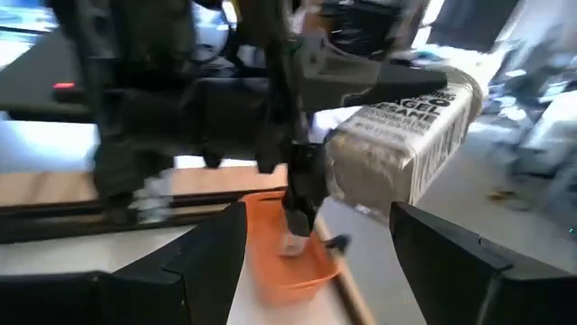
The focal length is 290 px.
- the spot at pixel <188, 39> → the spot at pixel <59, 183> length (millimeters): 605
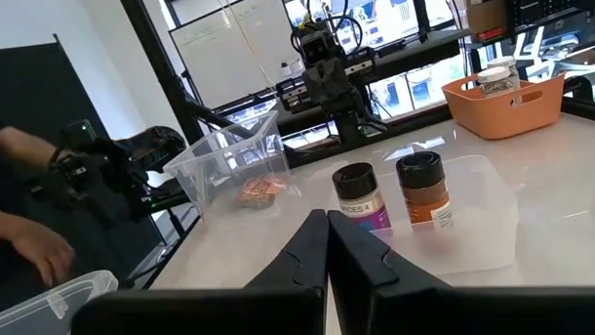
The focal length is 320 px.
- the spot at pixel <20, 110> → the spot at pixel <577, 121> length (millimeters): 2578
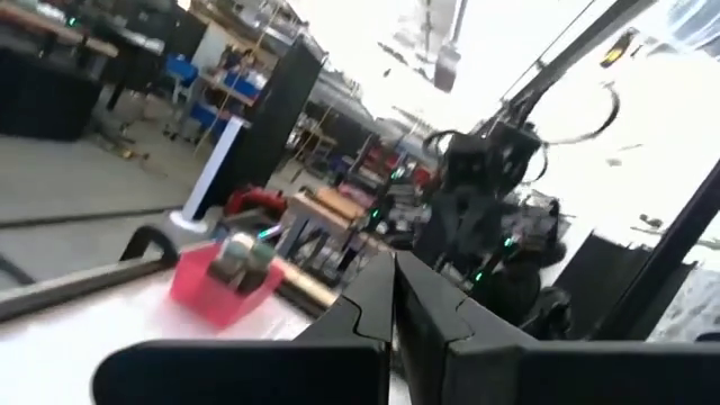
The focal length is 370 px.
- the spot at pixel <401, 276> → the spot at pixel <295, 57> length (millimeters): 3548
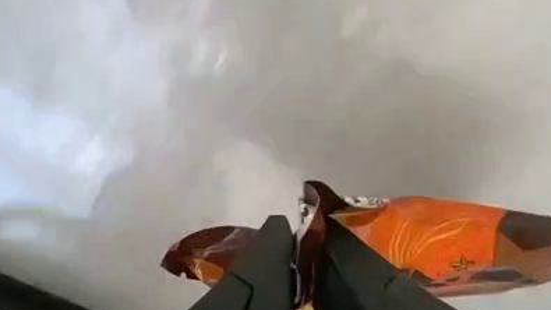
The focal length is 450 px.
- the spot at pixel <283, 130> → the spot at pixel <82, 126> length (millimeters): 71
